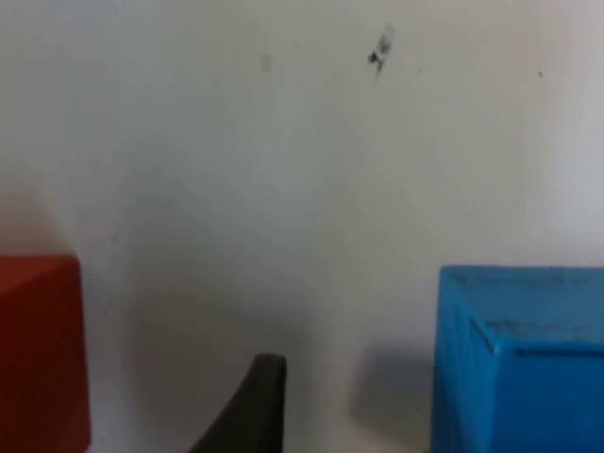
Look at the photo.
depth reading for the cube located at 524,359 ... 0.085 m
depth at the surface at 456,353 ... 0.113 m
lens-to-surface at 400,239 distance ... 0.134 m
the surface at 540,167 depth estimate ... 0.129 m
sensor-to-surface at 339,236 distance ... 0.135 m
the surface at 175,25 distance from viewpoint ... 0.129 m
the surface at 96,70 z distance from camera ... 0.132 m
